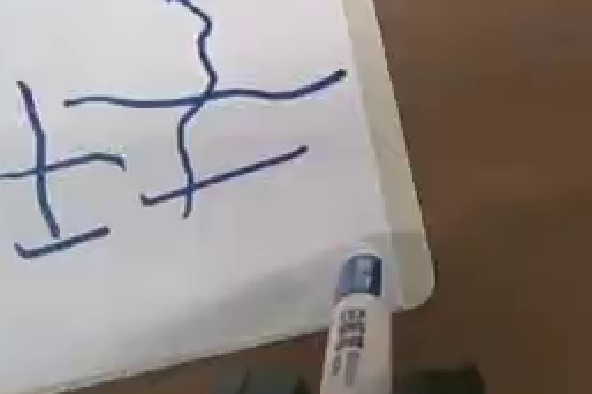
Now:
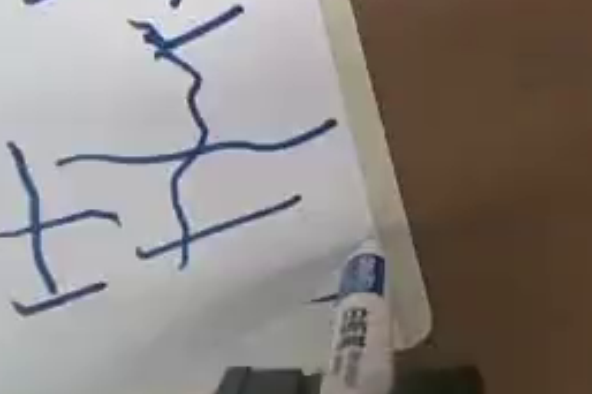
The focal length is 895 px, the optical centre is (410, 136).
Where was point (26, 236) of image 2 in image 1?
[31, 177]
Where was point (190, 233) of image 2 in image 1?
[194, 181]
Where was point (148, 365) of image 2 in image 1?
[148, 315]
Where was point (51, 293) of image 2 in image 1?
[54, 237]
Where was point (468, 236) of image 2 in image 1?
[474, 195]
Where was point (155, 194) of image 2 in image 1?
[162, 140]
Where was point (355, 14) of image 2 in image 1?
out of view
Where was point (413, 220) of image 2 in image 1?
[419, 176]
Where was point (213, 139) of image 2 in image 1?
[221, 85]
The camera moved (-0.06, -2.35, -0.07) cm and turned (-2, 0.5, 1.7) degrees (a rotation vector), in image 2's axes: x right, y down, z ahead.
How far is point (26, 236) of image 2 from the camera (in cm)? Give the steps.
Match in image 1: (31, 177)
Lens distortion: small
Corrected for the turn = (31, 177) rotated by (2, -0.5, -1.7) degrees = (23, 157)
Disparity in y = 157 − 236 = -79 px
Pixels from centre = 157 − 136 = 21 px
Depth = (focal length × move down − pixels from centre × move ahead) ÷ disparity = (895 × (-2.35) − 21 × (-0.07)) ÷ (-79) = (-2103.25 − (-1.47)) ÷ (-79) = -2101.78 ÷ (-79) = 26.6 cm
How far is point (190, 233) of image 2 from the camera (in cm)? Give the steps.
Match in image 1: (194, 181)
Lens distortion: small
Corrected for the turn = (194, 181) rotated by (2, -0.5, -1.7) degrees = (187, 156)
Disparity in y = 156 − 233 = -77 px
Pixels from centre = 156 − 136 = 20 px
Depth = (focal length × move down − pixels from centre × move ahead) ÷ disparity = (895 × (-2.35) − 20 × (-0.07)) ÷ (-77) = (-2103.25 − (-1.4)) ÷ (-77) = -2101.85 ÷ (-77) = 27.3 cm
